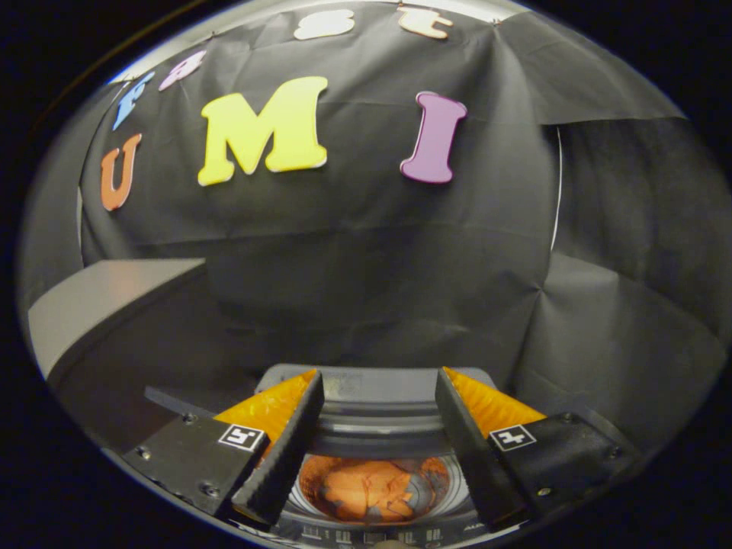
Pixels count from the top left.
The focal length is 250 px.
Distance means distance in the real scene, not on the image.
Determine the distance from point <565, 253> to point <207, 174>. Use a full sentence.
distance from point <565, 253> to point <207, 174> is roughly 0.965 metres
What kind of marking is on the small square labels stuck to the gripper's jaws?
a black and white blocky code
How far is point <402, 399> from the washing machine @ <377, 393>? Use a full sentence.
Measured point to point, point <402, 399> and the washing machine @ <377, 393> are 0.038 metres apart.
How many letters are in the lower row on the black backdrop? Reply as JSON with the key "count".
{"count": 3}
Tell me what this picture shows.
A gripper with black and orange jaws reaches over an open grey machine with something orange inside its round tub, in front of a black backdrop decorated with colourful letters.
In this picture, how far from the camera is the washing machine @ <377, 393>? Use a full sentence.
The distance between the camera and the washing machine @ <377, 393> comes out to 0.310 metres.
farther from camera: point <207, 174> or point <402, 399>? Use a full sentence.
Of point <207, 174> and point <402, 399>, the one farther from the camera is point <207, 174>.
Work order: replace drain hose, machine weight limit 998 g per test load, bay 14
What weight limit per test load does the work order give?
998 g
